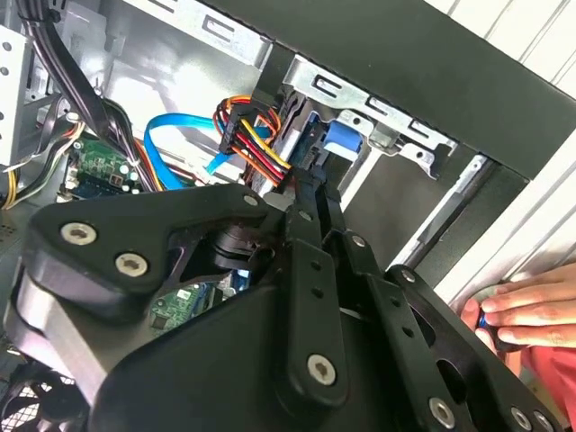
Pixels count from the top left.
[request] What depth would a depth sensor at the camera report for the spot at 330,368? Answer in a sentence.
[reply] From the lens, the spot at 330,368 is about 6 cm away.
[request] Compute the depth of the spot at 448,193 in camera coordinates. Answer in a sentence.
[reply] The spot at 448,193 is at a depth of 17 cm.
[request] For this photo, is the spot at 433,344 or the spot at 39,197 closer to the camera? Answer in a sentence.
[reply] Of the spot at 433,344 and the spot at 39,197, the camera is closer to the spot at 433,344.
